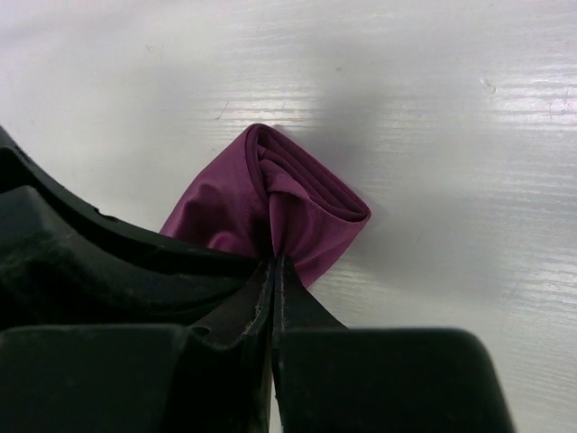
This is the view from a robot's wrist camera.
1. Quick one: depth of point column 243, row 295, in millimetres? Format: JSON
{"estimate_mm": 101}
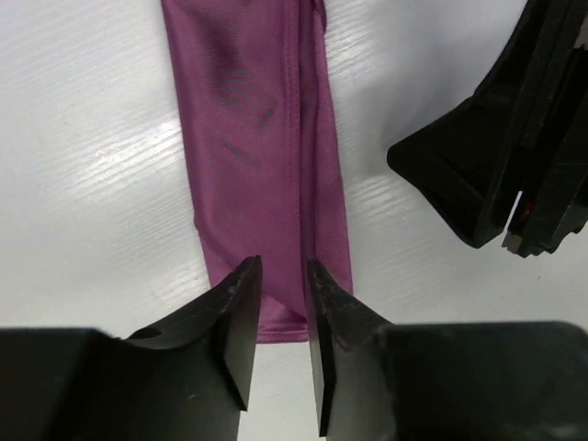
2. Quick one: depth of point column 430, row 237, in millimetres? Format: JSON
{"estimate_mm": 251}
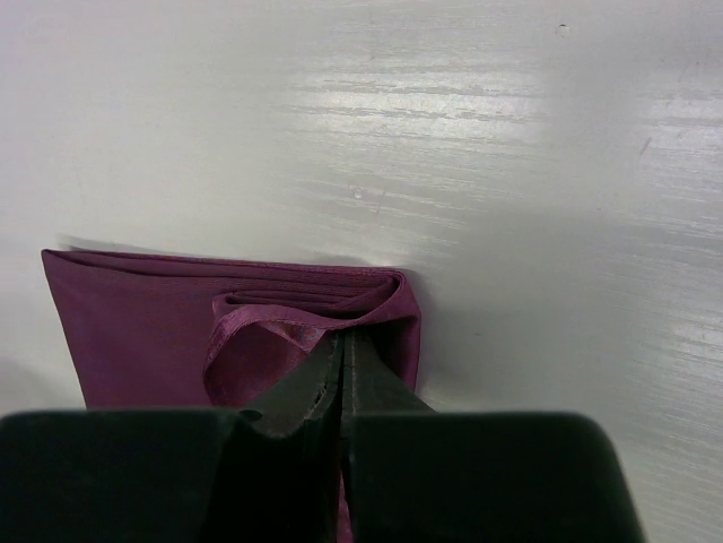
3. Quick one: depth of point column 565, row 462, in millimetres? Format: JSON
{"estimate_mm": 31}
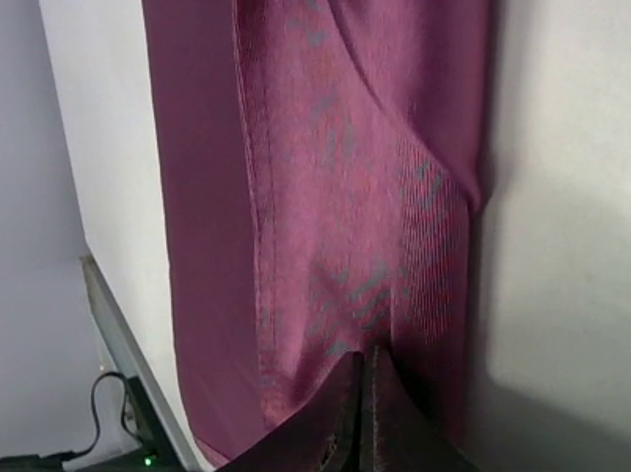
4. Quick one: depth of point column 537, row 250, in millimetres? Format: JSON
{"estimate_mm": 97}
